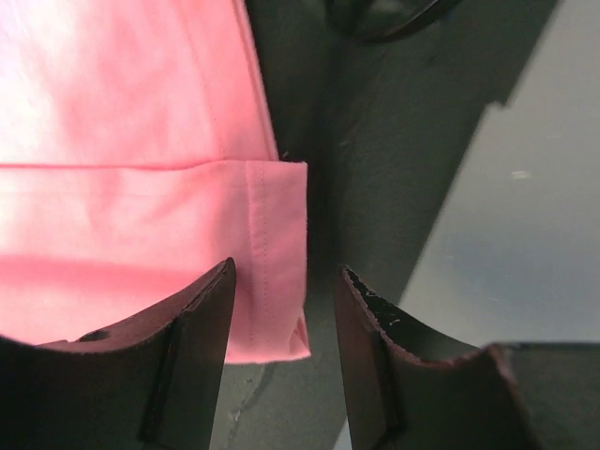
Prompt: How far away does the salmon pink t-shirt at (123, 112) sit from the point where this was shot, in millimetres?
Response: approximately 135 millimetres

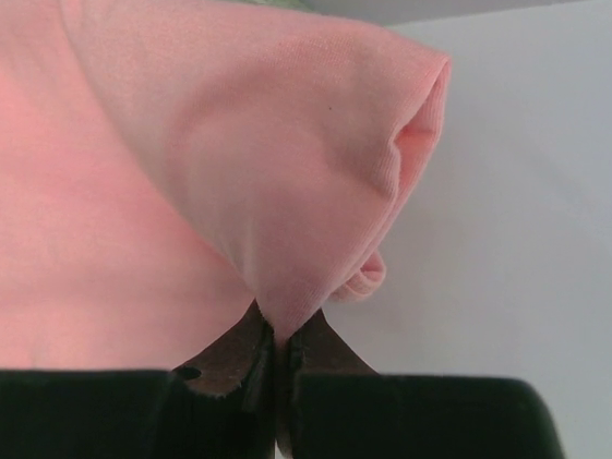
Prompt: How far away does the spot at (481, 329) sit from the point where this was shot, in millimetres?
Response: approximately 289 millimetres

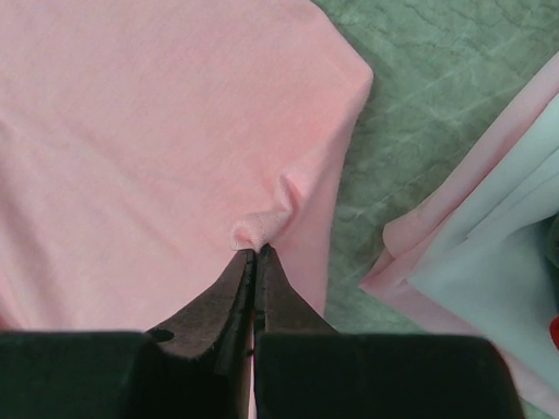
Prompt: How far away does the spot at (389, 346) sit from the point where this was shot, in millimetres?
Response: approximately 33 millimetres

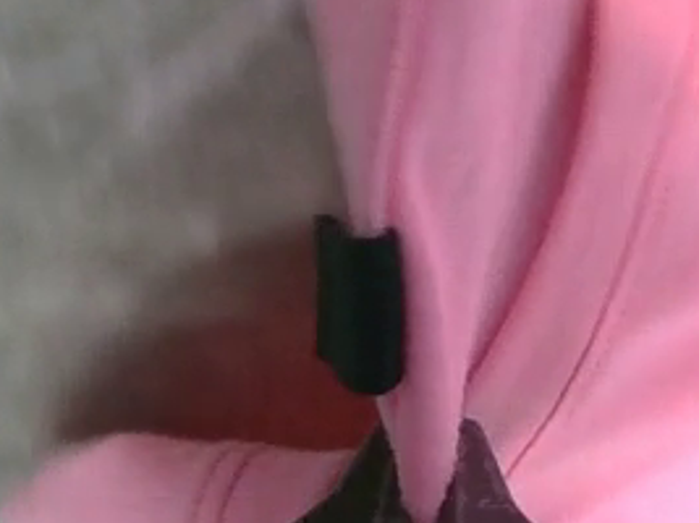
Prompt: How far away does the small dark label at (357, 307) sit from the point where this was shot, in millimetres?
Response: approximately 156 millimetres

